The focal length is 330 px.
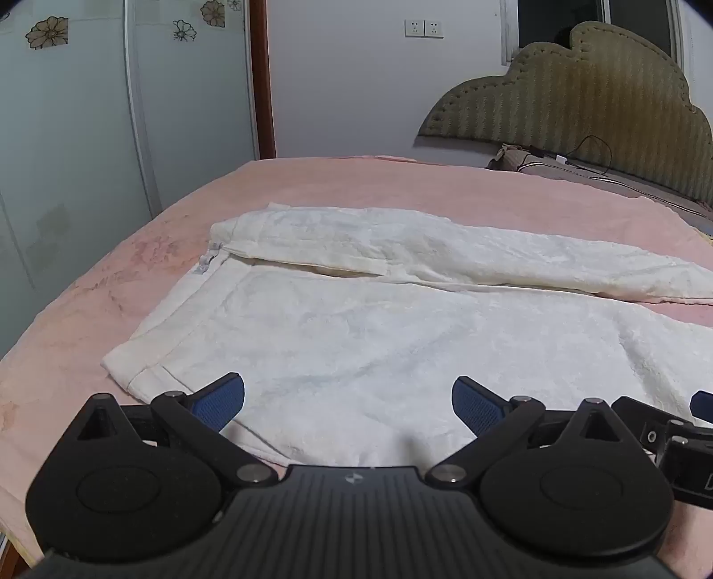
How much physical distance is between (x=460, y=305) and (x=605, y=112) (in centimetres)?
163.9

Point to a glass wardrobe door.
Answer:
[67,134]

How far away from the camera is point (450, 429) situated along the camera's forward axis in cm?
18.6

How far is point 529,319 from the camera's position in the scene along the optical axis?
269mm

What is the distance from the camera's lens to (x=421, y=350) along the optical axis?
0.243 meters

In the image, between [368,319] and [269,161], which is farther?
[269,161]

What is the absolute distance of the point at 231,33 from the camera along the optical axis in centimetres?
115.1

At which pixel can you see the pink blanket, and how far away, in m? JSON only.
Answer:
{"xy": [339, 183], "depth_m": 0.627}

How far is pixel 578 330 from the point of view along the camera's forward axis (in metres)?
0.254

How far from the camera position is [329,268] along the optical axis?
0.331 m

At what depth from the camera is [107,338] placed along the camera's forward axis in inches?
10.06

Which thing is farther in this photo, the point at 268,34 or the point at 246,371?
the point at 268,34

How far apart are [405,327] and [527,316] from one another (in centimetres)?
11.5

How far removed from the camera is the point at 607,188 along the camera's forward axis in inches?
38.81

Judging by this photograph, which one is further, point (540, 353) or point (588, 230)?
point (588, 230)

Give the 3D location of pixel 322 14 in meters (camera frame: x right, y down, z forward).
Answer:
(-0.165, -1.425, 1.220)

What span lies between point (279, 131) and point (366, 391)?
1759 millimetres

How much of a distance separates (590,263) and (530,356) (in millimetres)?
225

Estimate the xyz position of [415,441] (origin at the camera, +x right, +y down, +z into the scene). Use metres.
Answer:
(0.035, 0.085, 0.180)
